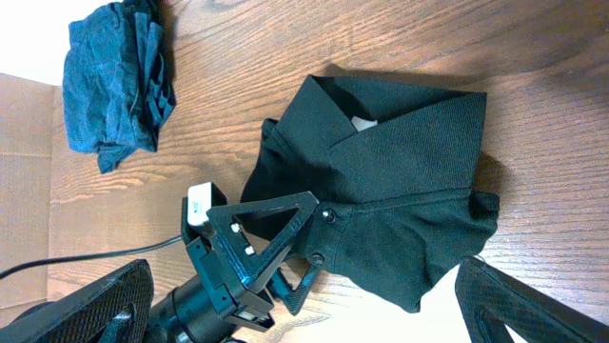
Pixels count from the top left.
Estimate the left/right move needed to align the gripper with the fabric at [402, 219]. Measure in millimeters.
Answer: 77 mm to the right
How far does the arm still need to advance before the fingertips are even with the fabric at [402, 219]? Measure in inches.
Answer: 5.1 in
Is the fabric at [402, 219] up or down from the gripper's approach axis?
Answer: down
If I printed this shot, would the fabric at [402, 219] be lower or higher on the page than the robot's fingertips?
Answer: higher
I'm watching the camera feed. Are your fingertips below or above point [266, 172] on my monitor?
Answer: below
